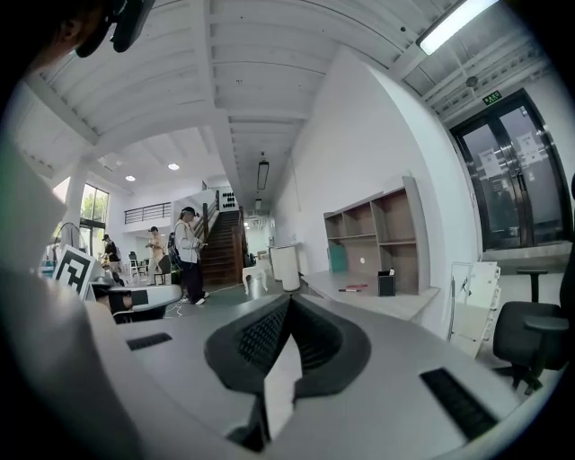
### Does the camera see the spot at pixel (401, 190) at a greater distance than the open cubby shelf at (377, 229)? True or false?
false

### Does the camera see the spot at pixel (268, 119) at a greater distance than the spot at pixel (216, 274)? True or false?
false

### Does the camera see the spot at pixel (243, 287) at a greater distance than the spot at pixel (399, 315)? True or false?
true

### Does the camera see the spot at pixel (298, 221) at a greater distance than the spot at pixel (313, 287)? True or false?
true

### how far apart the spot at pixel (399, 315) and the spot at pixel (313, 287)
approximately 65 cm

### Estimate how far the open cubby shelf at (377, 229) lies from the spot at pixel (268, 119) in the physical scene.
approximately 209 cm

